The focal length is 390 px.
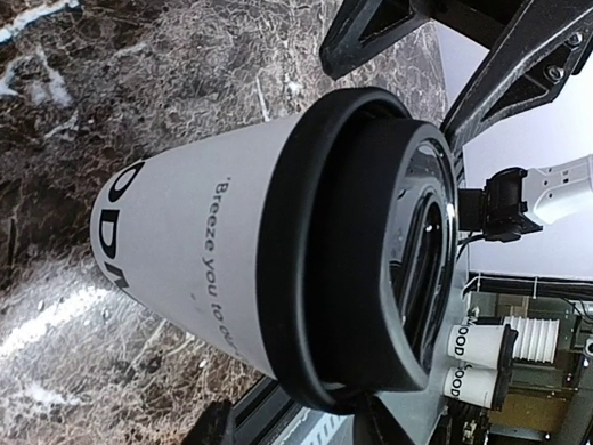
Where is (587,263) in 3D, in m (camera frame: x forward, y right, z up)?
(0.636, 0.587, -0.086)

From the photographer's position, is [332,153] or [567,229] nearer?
[332,153]

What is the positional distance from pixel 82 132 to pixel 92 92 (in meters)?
0.02

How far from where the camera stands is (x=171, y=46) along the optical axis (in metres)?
0.17

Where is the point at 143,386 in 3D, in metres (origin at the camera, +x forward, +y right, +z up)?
(0.168, -0.074, -0.080)

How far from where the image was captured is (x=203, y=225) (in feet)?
0.29

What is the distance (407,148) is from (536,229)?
1.532ft

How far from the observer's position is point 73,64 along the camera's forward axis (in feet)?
0.43

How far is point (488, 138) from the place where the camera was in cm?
67.4

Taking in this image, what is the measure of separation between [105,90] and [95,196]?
0.05 meters

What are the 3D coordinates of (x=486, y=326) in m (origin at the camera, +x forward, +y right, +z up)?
(0.667, 0.360, -0.199)

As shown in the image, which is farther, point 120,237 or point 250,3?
point 250,3

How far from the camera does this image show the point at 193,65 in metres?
0.18

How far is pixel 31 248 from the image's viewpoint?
125 mm

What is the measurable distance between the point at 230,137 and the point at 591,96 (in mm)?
706

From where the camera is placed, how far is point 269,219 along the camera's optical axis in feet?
0.24

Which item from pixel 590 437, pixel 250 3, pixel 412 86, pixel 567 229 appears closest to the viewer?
pixel 250 3

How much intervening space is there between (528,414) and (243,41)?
4.20m

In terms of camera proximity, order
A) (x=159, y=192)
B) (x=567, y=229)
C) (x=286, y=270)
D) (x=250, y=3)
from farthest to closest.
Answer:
1. (x=567, y=229)
2. (x=250, y=3)
3. (x=159, y=192)
4. (x=286, y=270)

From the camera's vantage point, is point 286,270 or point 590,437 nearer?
point 286,270

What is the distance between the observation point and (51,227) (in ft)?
0.43

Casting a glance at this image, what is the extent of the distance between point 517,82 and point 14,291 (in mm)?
209

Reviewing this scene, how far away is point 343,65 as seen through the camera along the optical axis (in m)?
0.13
